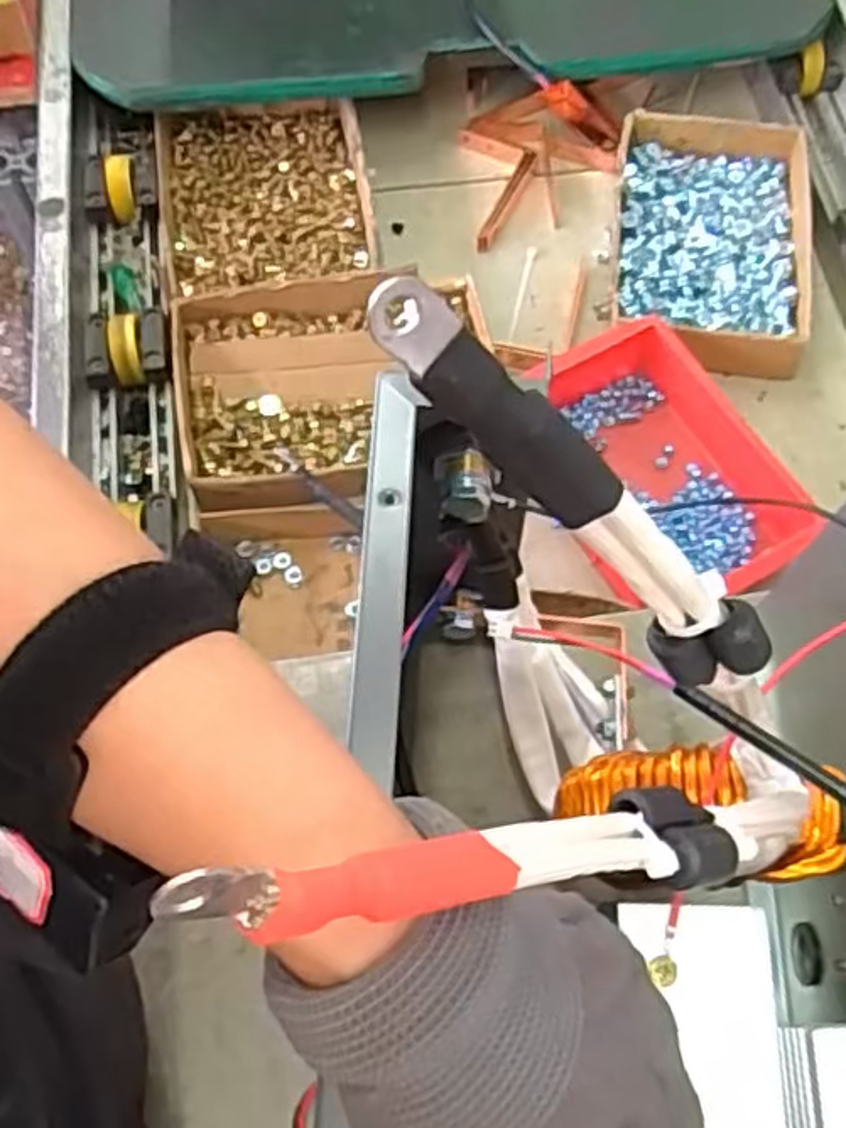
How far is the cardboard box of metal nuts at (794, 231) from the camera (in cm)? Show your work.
Edges: (714, 118), (714, 372)
Real size ≈ 19.9 cm
Size in pixels = 372 − 118 = 254 px
Focal length ≈ 990 px
Distance from the camera = focal length × real size / size in pixels = 990 × 19.9 / 254 = 77.6 cm
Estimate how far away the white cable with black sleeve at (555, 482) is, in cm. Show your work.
Edges: (373, 290), (755, 676)
Real size ≈ 11.9 cm
Size in pixels = √((755 − 373)² + (676 − 290)²) = 543 px
Distance from the camera = focal length × real size / size in pixels = 990 × 11.9 / 543 = 21.7 cm
